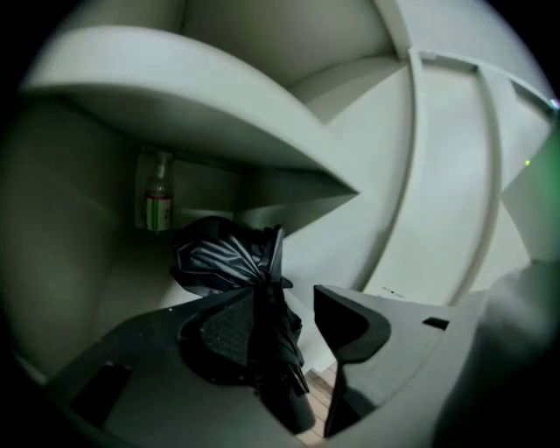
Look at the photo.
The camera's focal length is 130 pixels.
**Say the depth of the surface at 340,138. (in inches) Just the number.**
6.5

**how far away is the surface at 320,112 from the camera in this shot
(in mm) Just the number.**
189

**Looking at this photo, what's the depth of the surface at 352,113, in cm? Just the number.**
14.7

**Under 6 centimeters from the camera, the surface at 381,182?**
No.

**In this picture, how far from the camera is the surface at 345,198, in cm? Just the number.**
15.1

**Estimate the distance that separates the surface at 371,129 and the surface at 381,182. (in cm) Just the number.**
7.6

